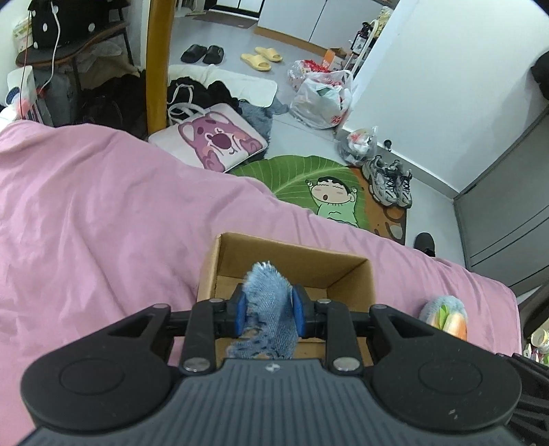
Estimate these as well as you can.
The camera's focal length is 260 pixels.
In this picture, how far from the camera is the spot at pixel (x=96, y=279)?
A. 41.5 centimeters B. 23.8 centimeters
B.
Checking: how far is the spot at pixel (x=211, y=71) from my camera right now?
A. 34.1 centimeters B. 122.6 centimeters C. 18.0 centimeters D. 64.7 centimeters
B.
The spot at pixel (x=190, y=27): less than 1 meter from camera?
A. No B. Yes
A.
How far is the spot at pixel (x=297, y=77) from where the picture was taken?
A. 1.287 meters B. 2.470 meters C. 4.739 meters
A.
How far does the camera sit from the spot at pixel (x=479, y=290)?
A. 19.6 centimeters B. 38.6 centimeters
B.
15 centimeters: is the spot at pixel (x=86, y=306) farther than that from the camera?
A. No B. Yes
B.
